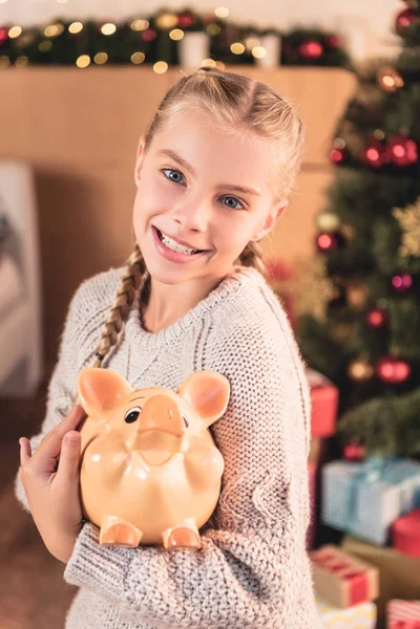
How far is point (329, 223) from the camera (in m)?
2.318
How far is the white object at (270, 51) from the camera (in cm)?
343.1
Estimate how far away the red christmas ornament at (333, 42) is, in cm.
345.3
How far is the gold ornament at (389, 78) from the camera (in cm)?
214.3
